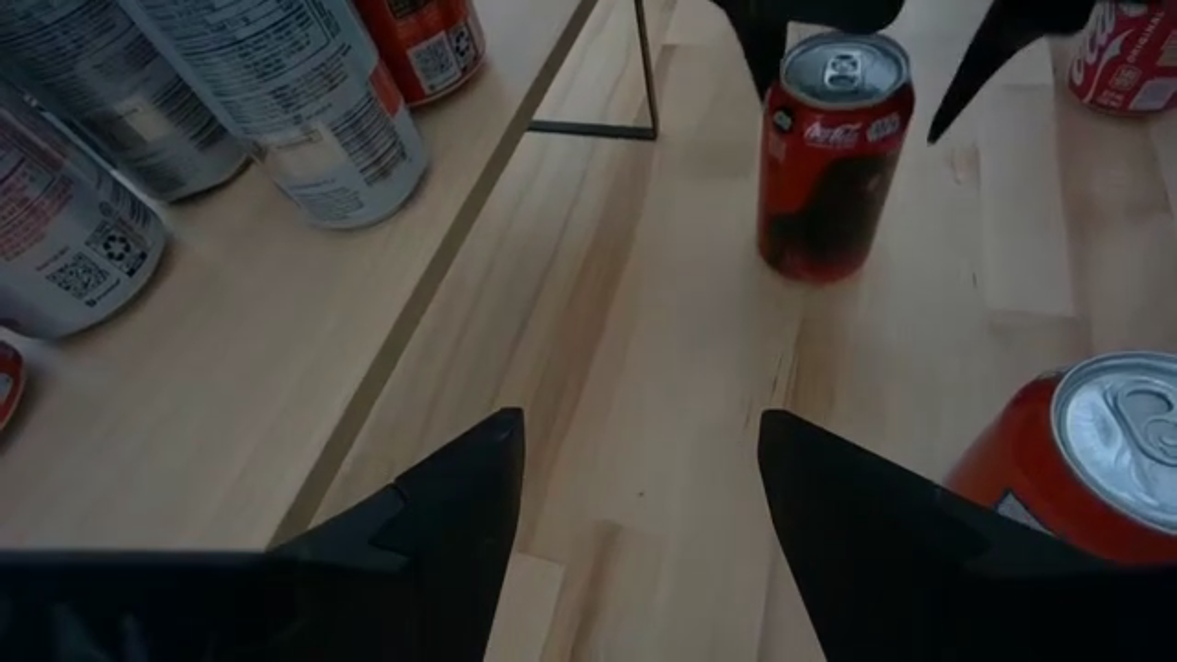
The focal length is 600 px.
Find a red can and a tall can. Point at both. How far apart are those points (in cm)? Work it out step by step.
Red can: pixel (427, 30), depth: about 22.8 cm
Tall can: pixel (839, 103), depth: about 25.4 cm
Difference in the image plane: about 17.1 cm
Depth difference = 25.4 - 22.8 = 2.6 cm
Straight-line distance = sqrt(difference in the image plane^2 + depth difference^2) = sqrt(17.1^2 + 2.6^2) = 17.3 cm
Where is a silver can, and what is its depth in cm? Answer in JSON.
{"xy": [79, 57], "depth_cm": 19.9}
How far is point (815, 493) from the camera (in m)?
0.09
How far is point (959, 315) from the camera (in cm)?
32.1
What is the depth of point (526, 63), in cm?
26.5
